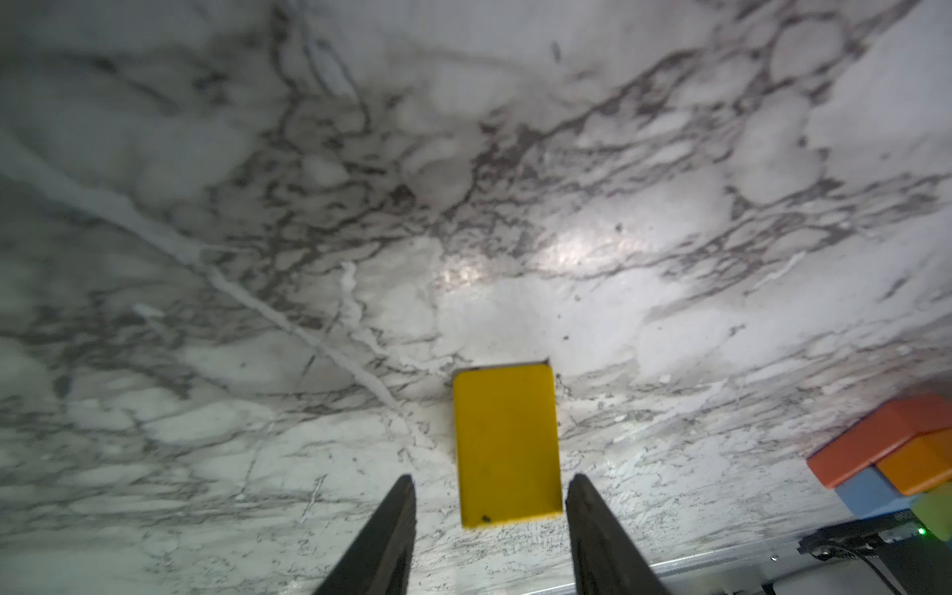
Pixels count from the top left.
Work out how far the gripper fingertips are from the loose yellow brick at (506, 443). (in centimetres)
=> 1.7 centimetres
